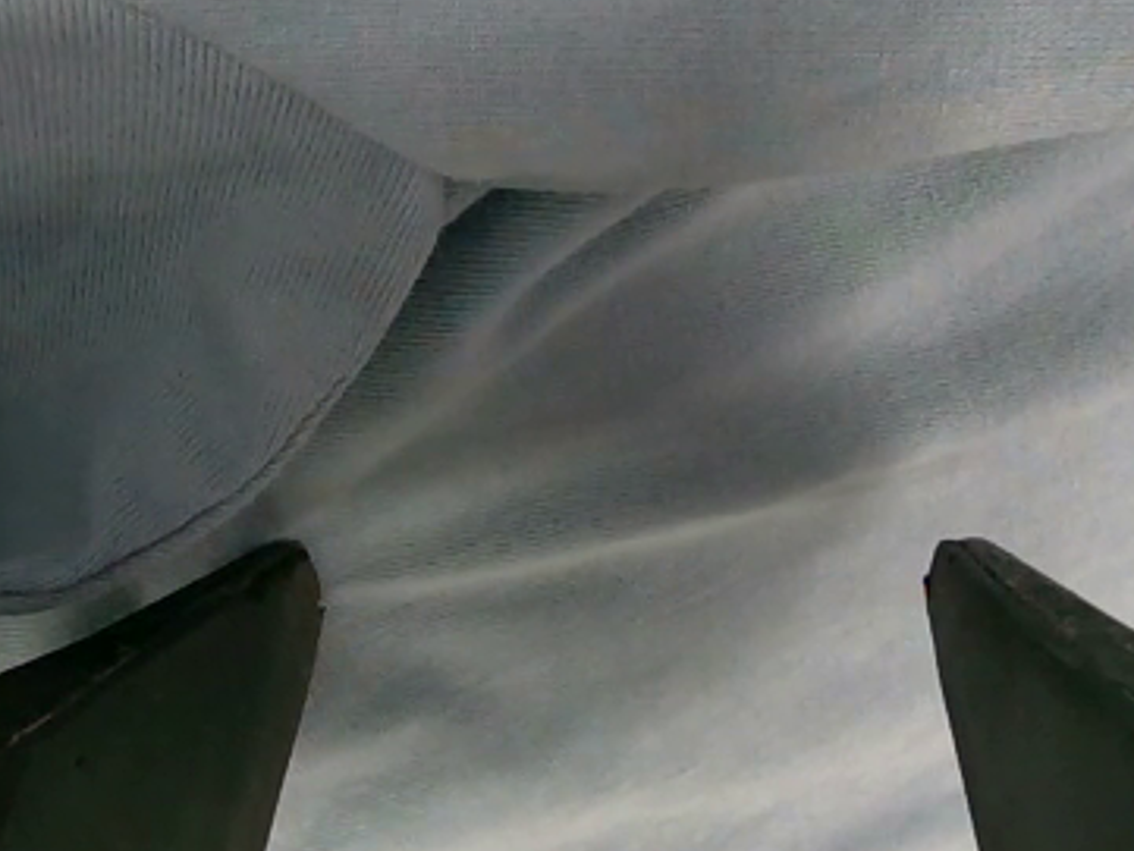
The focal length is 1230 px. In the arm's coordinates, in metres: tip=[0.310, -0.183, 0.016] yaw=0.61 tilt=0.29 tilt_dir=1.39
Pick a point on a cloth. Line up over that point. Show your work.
Cloth: at (614, 142)
Spot straight below the gripper: (612, 548)
Error right in the image ≈ 0.002 m
Error up in the image ≈ 0.056 m
Image right, in the arm's axes = (cos(yaw), sin(yaw)) = (cos(0.61), sin(0.61)) = (0.820, 0.573)
Image up, in the arm's axes = (-sin(yaw), cos(yaw)) = (-0.573, 0.820)
Move = error right · image right + error up · image up = 0.002 · (0.820, 0.573) + 0.056 · (-0.573, 0.820) = (-0.030, 0.047) m
Goal = tip + move = (0.310, -0.183) + (-0.030, 0.047) = (0.280, -0.136) m
Distance to move = √((-0.030)² + 0.047²) = 0.056 m
Lined up to begin with (within 0.02 m)? 0.056 ≥ 0.02, so no
